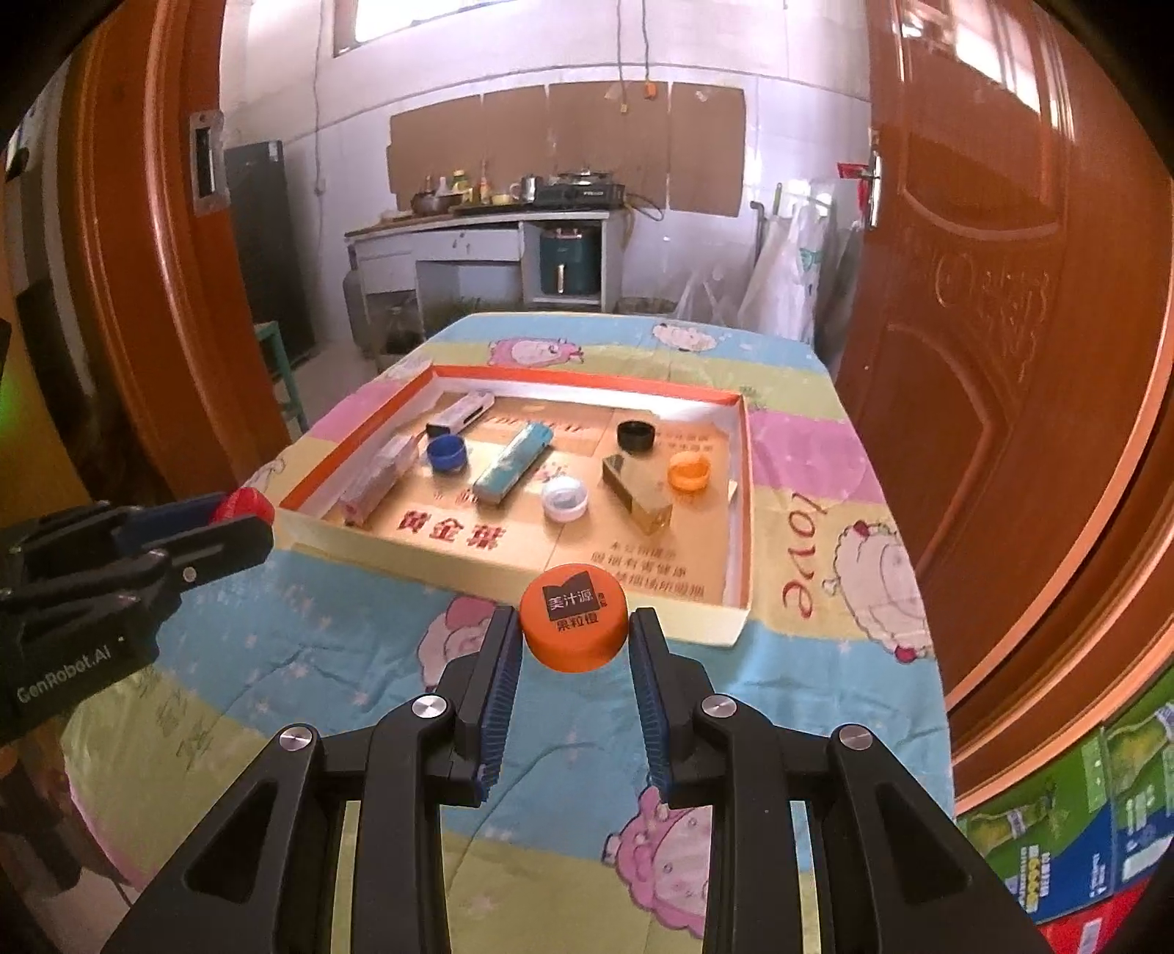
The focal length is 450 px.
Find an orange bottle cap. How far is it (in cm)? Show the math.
Pixel: (574, 624)
Opposite edges: (561, 565), (588, 672)
Size in pixels = sqrt((588 - 561)**2 + (672 - 565)**2) = 110 px
Actual size ~ 3.1 cm
Distance from the camera = focal length * actual size / size in pixels = 450 * 3.1 / 110 = 12.7 cm
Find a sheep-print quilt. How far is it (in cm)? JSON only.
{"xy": [843, 470], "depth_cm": 33.9}
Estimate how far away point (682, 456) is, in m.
0.316
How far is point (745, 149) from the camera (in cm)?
146.3
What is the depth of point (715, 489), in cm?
30.7
